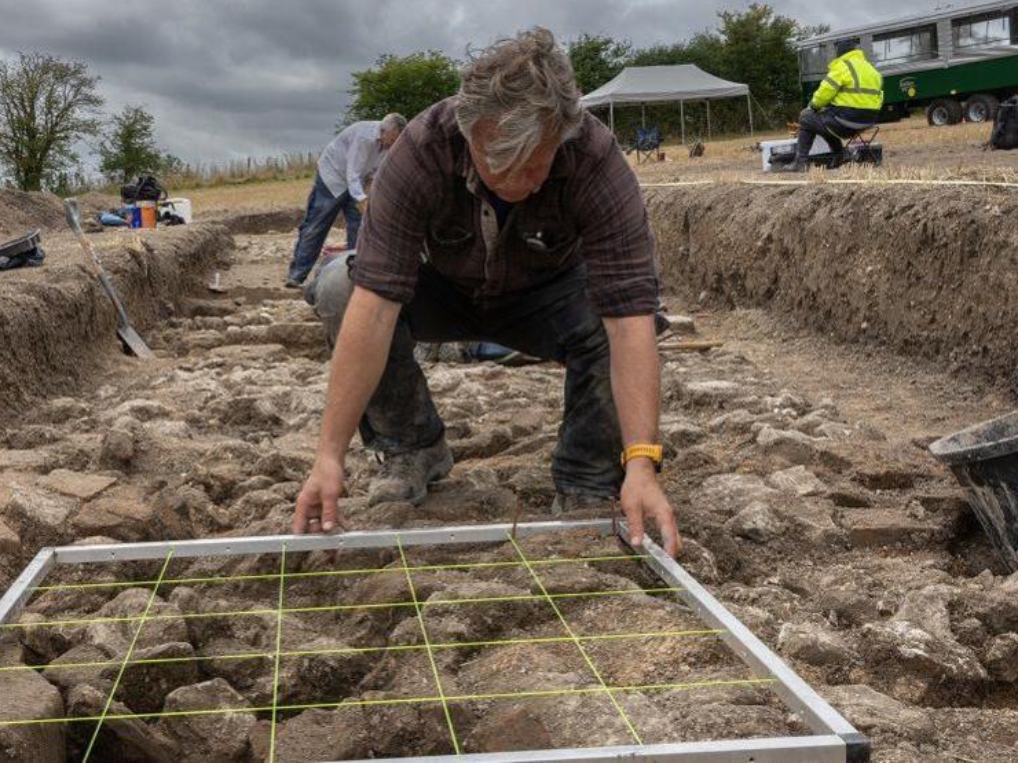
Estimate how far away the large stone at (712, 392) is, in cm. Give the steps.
Endpoints: (683, 393), (742, 391)
True size: about 28.2 cm
Apparent size = sqrt((742 - 683)^2 + (393 - 391)^2) = 59 px
Focal length: about 1100 px
Depth = focal length * true size / apparent size = 1100 * 28.2 / 59 = 525.8 cm
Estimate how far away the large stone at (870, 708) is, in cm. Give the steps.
Endpoints: (819, 689), (931, 737)
True size: about 24.4 cm
Apparent size = sqrt((931 - 819)^2 + (737 - 689)^2) = 122 px
Depth = focal length * true size / apparent size = 1100 * 24.4 / 122 = 220.0 cm
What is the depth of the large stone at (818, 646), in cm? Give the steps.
Endpoints: (777, 633), (852, 656)
True size: about 18.1 cm
Apparent size = sqrt((852 - 777)^2 + (656 - 633)^2) = 78 px
Depth = focal length * true size / apparent size = 1100 * 18.1 / 78 = 255.3 cm
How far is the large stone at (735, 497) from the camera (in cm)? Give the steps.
Endpoints: (691, 493), (779, 493)
True size: about 28.9 cm
Apparent size = 779 - 691 = 88 px
Depth = focal length * true size / apparent size = 1100 * 28.9 / 88 = 361.2 cm
